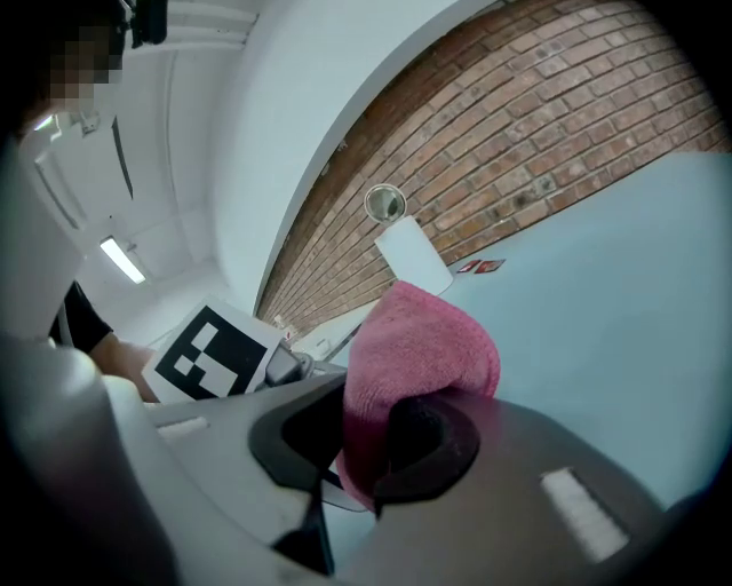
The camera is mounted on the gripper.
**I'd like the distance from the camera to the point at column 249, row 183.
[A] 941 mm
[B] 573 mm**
A

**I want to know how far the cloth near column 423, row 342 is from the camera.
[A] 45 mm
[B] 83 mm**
B

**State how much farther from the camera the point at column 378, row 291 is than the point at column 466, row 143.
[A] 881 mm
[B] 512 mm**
B

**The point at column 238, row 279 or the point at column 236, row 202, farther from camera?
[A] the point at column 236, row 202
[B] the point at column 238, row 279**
B

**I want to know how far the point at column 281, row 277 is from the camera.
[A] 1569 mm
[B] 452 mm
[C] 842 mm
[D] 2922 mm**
A

